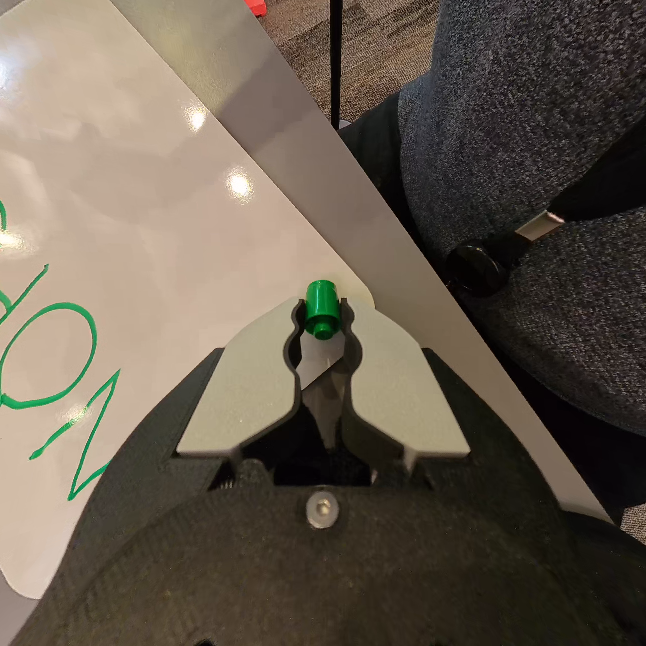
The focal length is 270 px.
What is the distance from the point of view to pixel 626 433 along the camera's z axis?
0.642 feet

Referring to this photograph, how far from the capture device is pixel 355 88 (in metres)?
1.051

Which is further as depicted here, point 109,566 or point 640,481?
point 640,481

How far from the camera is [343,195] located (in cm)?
15.8

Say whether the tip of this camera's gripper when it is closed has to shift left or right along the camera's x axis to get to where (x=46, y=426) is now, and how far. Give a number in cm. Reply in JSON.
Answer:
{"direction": "left", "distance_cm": 14.6}

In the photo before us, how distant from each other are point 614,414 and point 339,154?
208 mm

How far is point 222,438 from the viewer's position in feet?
0.214

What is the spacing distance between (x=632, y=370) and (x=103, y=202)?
28.6cm

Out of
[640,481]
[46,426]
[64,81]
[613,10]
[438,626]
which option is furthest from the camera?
[640,481]

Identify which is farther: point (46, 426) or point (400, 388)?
point (46, 426)

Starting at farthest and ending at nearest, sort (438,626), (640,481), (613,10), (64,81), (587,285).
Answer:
(640,481)
(64,81)
(587,285)
(613,10)
(438,626)

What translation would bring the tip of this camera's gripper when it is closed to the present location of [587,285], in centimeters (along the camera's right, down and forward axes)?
(11.2, -0.5, -2.8)

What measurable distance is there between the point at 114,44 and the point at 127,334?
19.4 cm

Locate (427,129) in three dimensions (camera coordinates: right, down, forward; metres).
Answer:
(0.063, -0.117, 0.163)

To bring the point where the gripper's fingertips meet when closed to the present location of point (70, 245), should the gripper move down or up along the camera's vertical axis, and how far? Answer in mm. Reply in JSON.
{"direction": "up", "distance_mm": 35}

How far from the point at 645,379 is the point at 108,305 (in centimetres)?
26.4

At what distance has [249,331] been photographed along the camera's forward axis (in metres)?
0.101

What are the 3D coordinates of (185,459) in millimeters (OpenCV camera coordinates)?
(-31, 31, 61)

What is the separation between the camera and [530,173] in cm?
11.5

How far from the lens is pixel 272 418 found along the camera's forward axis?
0.228ft

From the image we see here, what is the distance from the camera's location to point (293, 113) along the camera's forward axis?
0.167 m

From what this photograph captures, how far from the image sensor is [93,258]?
6.15 inches

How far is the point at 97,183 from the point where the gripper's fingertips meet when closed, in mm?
157

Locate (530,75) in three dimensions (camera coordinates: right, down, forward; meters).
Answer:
(0.078, -0.093, 0.102)

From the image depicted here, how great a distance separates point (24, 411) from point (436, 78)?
0.286 metres

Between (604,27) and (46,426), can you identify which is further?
(46,426)

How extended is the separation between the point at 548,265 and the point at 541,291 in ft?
0.042
